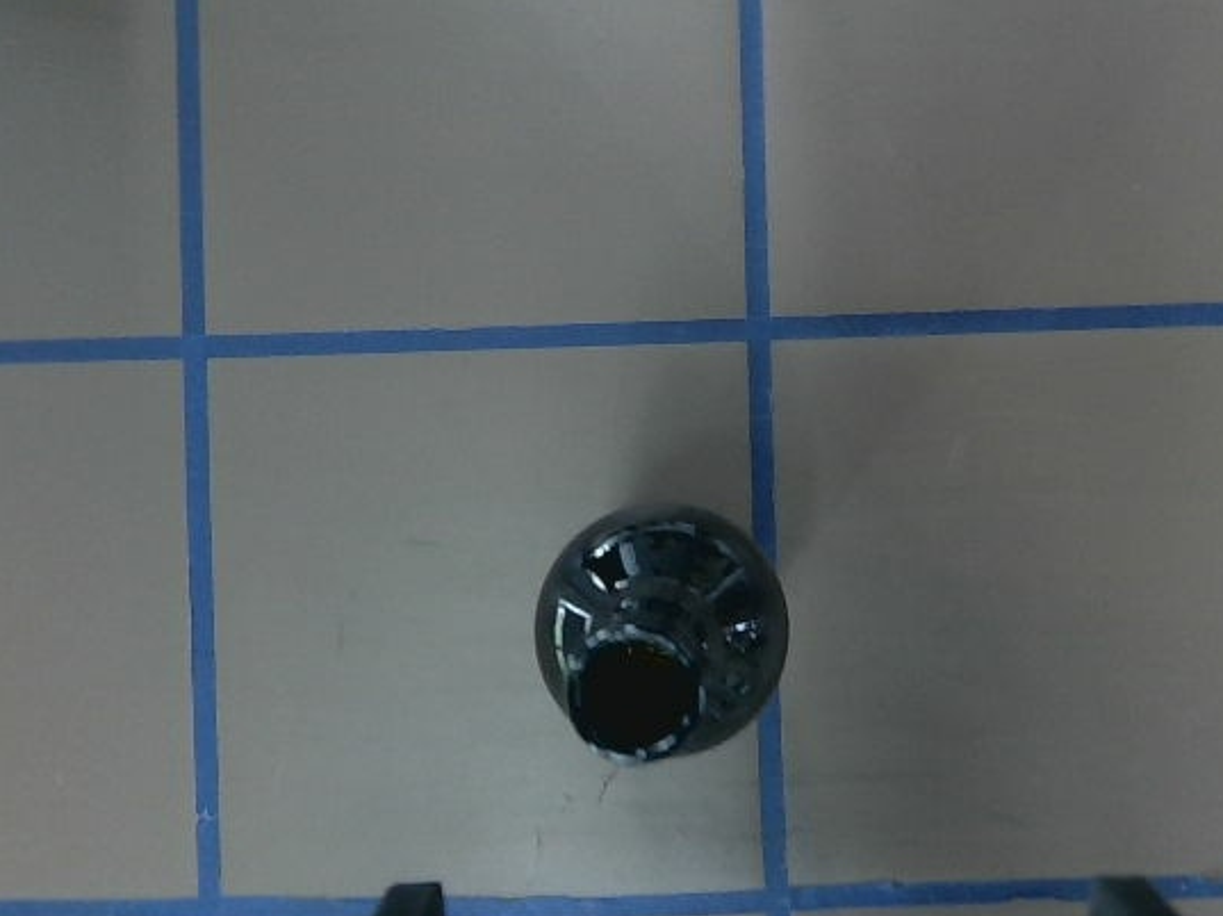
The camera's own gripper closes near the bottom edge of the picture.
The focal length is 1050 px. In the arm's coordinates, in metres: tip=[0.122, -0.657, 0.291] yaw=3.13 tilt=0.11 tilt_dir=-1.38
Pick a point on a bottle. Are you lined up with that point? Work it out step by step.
Bottle: pixel (643, 579)
Where the gripper would land: (734, 731)
Offset right in the picture ≈ -0.025 m
Offset up in the picture ≈ 0.044 m
Picture right, in the arm's axes = (cos(yaw), sin(yaw)) = (cos(3.13), sin(3.13)) = (-1.000, 0.012)
Picture up, in the arm's axes = (-sin(yaw), cos(yaw)) = (-0.012, -1.000)
Move = offset right * picture right + offset up * picture up = -0.025 * (-1.000, 0.012) + 0.044 * (-0.012, -1.000) = (0.024, -0.044) m
Target = tip + move = (0.122, -0.657) + (0.024, -0.044) = (0.146, -0.701) m
Distance to move = sqrt(0.024^2 + (-0.044)^2) = 0.050 m
Lined up (within 0.02 m)? 0.050 >= 0.02, so no
